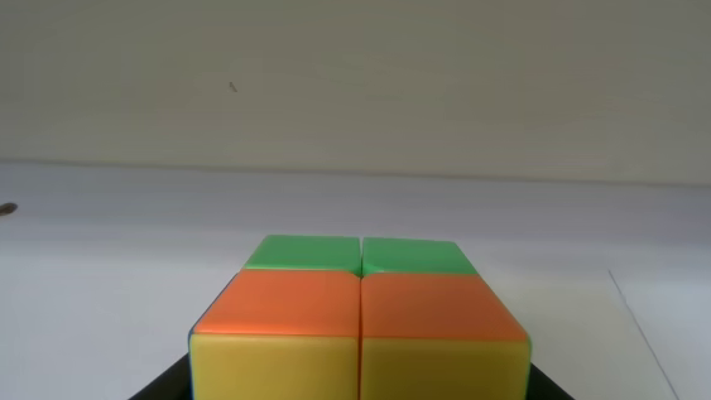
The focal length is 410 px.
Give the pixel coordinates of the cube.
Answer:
[368, 348]

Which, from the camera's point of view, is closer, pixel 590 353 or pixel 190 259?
pixel 590 353

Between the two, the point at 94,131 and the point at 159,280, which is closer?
the point at 159,280

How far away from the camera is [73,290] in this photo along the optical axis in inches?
6.41

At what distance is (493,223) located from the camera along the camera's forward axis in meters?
0.199

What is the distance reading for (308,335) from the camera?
0.066 metres

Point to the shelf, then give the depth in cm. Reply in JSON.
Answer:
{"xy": [86, 229], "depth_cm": 19.0}

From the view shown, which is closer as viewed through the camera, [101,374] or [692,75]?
[101,374]

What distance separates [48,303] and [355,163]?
143 mm

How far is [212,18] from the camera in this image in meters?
0.174

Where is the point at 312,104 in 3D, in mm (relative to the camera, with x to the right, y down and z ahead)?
(-20, -45, 195)

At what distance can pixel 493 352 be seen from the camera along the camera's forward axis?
0.065 m

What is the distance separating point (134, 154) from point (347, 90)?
11.6cm

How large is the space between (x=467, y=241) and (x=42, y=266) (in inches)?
7.19

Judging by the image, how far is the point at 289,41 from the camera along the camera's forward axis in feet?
0.583

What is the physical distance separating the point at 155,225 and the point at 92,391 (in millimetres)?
80

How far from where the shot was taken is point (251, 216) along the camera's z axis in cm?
20.0

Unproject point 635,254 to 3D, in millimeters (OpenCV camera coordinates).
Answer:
(128, 25, 185)

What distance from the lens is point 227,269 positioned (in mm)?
173
